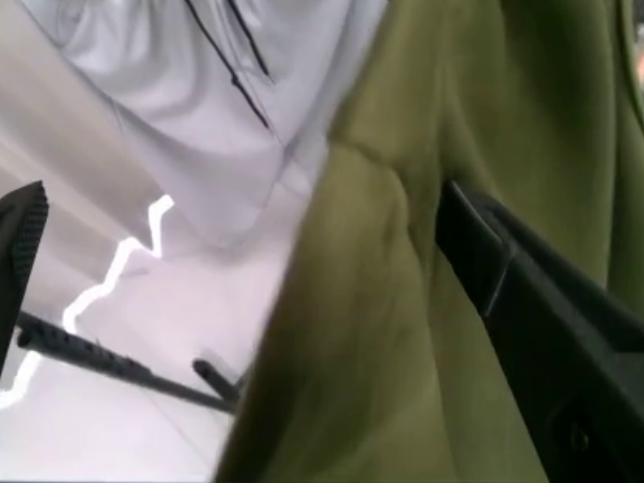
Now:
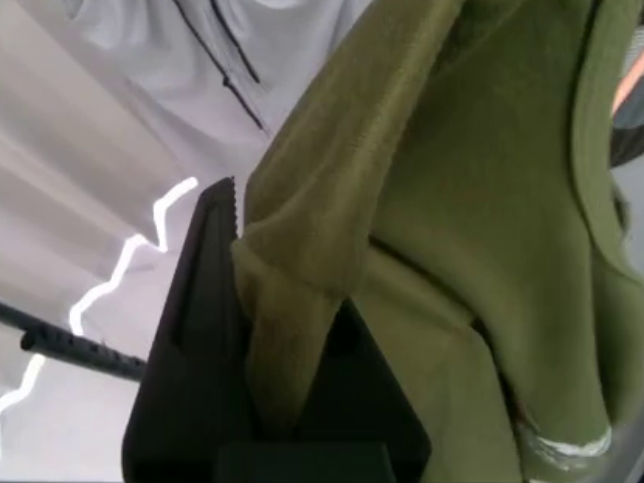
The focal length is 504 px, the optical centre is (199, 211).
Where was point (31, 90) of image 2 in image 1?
[33, 94]
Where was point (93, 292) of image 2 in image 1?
[88, 295]
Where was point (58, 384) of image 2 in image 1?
[52, 382]
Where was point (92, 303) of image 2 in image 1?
[87, 306]
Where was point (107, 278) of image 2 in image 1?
[101, 281]
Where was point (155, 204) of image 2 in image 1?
[150, 208]
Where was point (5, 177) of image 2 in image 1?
[4, 179]
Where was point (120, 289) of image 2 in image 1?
[115, 293]
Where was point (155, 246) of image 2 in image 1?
[150, 250]
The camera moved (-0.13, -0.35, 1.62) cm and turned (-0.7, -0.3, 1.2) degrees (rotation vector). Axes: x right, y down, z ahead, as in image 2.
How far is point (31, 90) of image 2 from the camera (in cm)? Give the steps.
Match in image 1: (33, 94)
Lens distortion: small
Corrected for the turn = (33, 94) rotated by (0.7, 0.3, -1.2) degrees = (33, 91)
Parallax in x = 33 - 31 = 2 px, too small to triangulate
Depth ≈ 111.7 cm
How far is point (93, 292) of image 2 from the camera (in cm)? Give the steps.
Match in image 1: (88, 295)
Lens distortion: small
Corrected for the turn = (88, 295) rotated by (0.7, 0.3, -1.2) degrees = (93, 291)
Parallax in y = 291 - 292 = -1 px, too small to triangulate
Depth ≈ 154.8 cm
